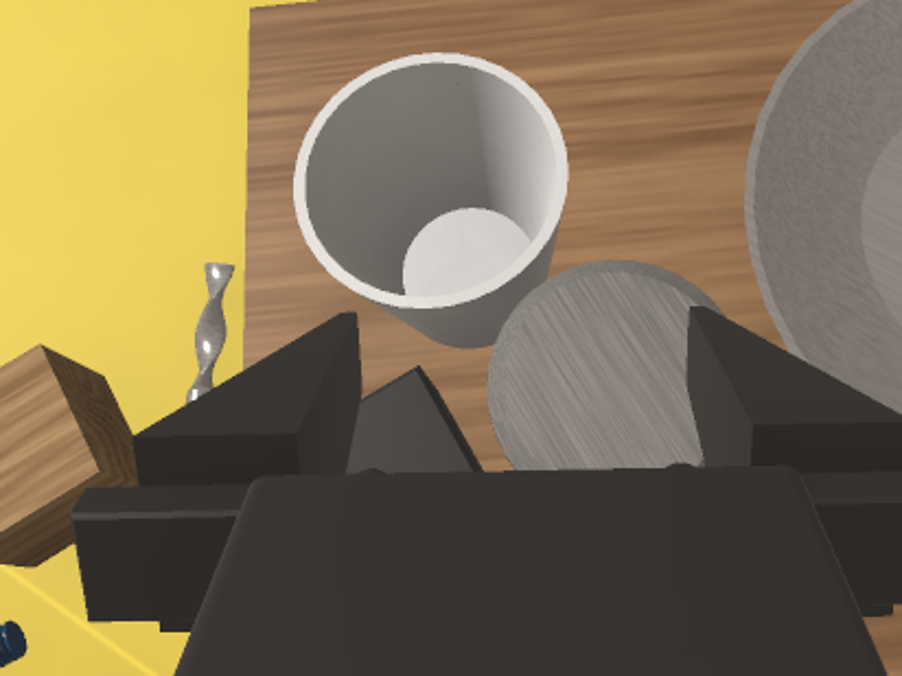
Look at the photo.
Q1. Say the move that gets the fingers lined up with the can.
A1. Right: 1.5 cm, down: 2.5 cm.

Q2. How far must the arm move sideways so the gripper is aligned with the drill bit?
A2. Left: 10.3 cm.

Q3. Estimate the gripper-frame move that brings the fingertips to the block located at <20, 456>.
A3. Left: 14.4 cm, down: 9.3 cm, forward: 12.1 cm.

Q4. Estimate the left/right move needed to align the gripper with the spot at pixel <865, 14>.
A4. Right: 11.6 cm.

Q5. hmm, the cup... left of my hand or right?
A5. Left.

